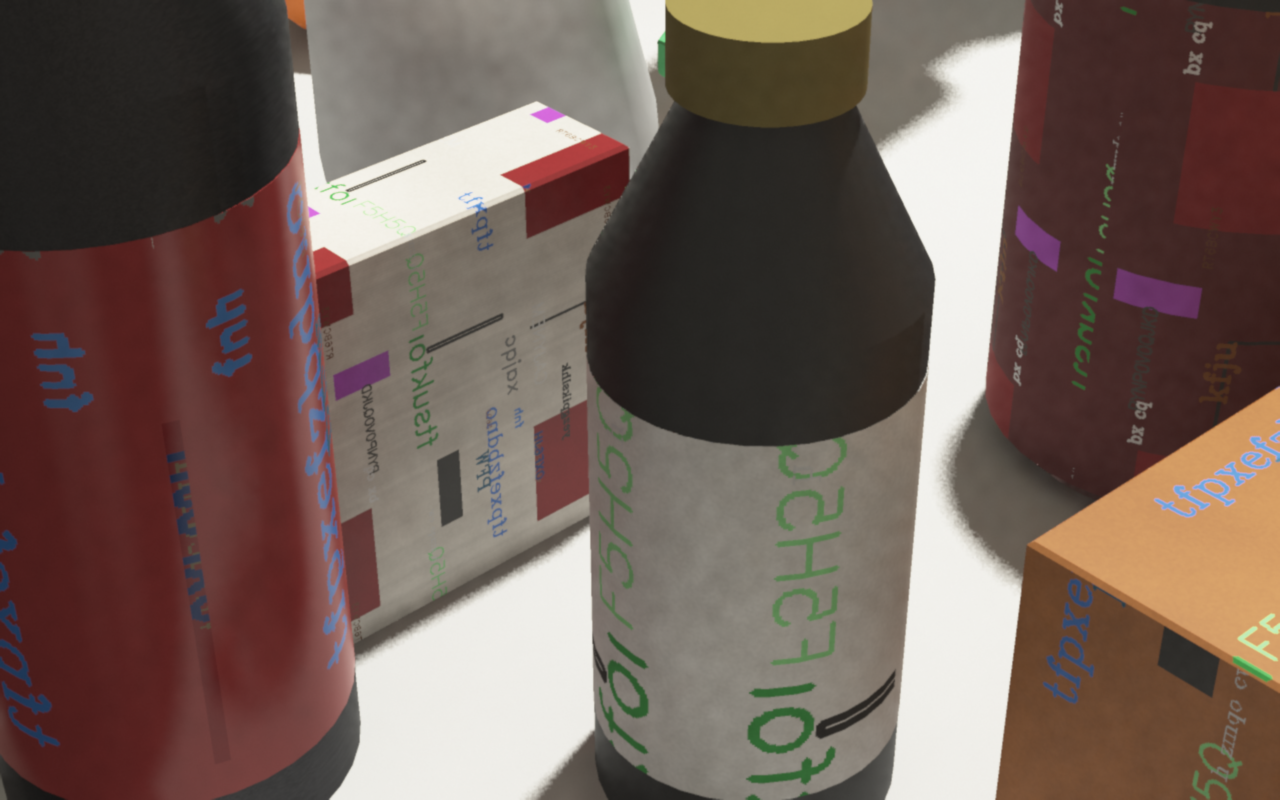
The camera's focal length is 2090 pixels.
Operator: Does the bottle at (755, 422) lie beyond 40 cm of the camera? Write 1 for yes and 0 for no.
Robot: 0
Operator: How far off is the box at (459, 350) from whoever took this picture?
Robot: 39.6 cm
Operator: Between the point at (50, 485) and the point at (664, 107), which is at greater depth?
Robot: The point at (664, 107)
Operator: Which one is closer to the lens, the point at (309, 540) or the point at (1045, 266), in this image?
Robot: The point at (309, 540)
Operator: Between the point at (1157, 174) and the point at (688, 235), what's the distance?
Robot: 13.1 cm
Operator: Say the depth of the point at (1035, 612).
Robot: 32.3 cm
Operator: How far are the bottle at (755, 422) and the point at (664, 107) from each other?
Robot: 31.4 cm
